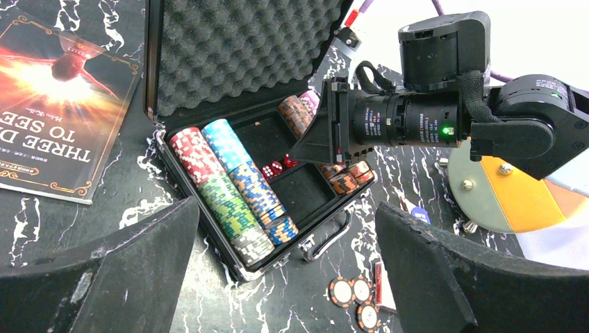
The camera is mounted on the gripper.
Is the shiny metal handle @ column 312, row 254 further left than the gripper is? no
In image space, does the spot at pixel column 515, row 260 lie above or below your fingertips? below
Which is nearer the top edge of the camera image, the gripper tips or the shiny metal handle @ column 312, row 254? the gripper tips
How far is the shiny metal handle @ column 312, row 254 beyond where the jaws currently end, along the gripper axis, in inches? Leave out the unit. 3.7
